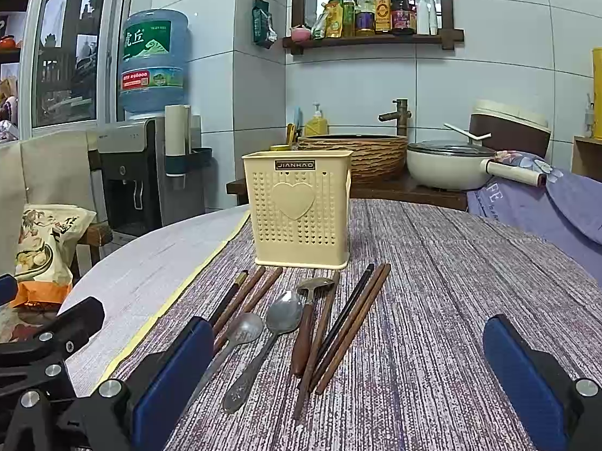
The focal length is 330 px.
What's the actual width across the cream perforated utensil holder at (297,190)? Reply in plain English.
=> Roughly 5 in.
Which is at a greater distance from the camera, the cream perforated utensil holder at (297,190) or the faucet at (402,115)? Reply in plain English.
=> The faucet lies farther out.
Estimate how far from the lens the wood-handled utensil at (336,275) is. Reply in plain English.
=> It's about 17 in away.
